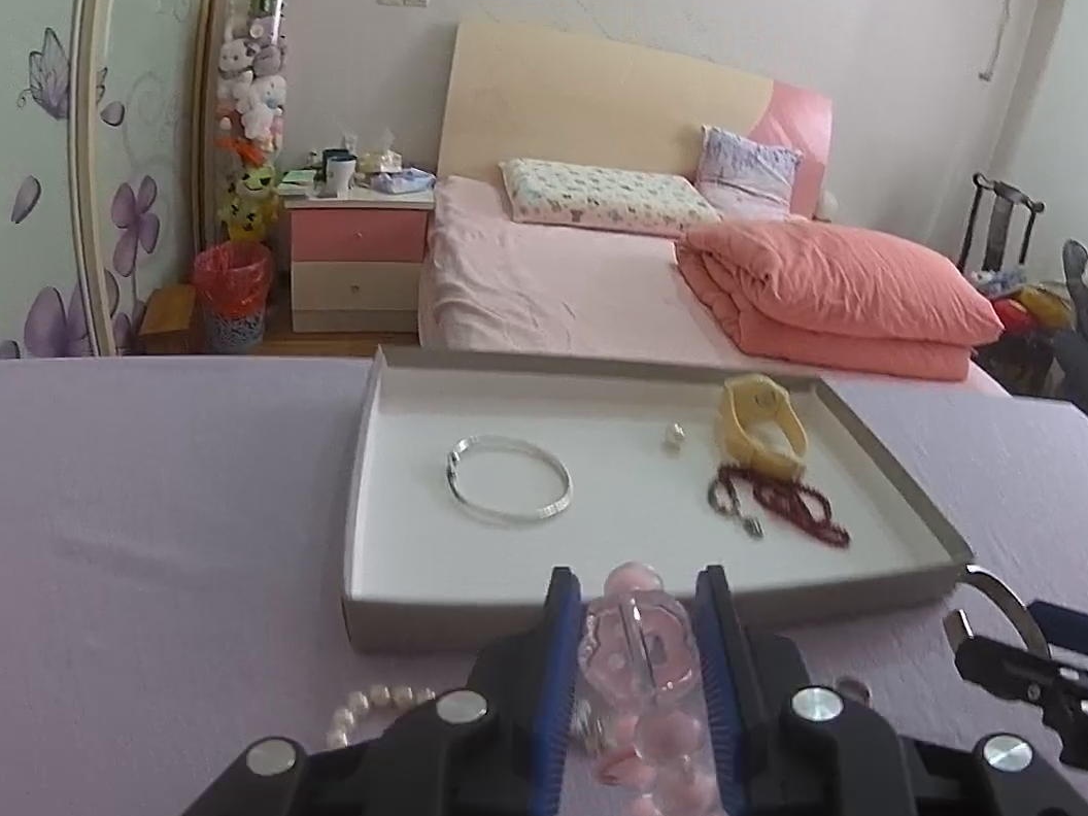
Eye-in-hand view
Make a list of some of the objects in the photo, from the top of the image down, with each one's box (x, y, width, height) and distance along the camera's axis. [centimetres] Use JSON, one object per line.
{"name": "floral pillow", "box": [696, 126, 108, 93], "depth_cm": 212.5}
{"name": "floral pillow", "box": [501, 159, 220, 79], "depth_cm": 171.1}
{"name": "pink nightstand", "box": [285, 189, 150, 144], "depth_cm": 174.4}
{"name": "pink folded quilt", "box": [677, 218, 324, 129], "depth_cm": 123.6}
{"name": "red trash can", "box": [193, 241, 81, 112], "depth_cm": 151.2}
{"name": "pink folded quilt", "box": [678, 245, 293, 136], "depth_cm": 129.5}
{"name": "white tray", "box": [343, 346, 630, 305], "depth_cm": 27.5}
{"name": "yellow watch", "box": [717, 374, 91, 108], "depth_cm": 43.4}
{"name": "white pearl bracelet", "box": [325, 684, 112, 66], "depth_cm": 20.9}

